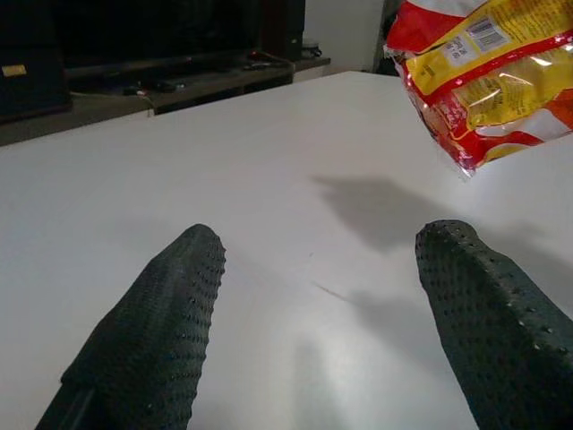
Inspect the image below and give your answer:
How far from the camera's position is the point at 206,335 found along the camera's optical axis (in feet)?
0.29

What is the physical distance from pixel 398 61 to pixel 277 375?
0.590ft

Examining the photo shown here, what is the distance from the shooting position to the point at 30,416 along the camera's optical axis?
0.15m

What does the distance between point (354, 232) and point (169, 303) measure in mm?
235

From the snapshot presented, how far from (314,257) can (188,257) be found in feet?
0.62

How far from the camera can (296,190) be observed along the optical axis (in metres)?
0.34

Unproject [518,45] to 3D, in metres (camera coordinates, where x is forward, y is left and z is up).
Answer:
(0.175, -0.113, 0.082)

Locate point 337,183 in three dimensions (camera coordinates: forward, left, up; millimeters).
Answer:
(364, -49, 30)

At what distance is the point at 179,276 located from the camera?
2.83 inches

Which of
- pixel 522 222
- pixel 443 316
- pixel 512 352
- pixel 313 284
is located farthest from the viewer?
pixel 522 222

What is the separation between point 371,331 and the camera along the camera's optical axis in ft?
0.66

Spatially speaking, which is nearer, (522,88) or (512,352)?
(512,352)

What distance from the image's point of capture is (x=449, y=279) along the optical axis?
8.4cm

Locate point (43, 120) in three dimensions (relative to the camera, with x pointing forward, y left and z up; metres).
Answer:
(0.860, 0.588, 0.223)

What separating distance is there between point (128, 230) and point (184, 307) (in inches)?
9.13

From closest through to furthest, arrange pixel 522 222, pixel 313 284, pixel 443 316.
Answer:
pixel 443 316
pixel 313 284
pixel 522 222

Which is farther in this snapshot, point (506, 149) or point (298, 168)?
point (298, 168)

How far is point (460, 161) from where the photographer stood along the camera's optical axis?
7.89 inches

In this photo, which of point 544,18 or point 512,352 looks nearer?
point 512,352

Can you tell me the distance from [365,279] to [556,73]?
0.500 feet

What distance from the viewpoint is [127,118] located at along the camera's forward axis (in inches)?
41.29

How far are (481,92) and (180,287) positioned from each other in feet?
0.60

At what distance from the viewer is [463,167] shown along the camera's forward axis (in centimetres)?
20.3
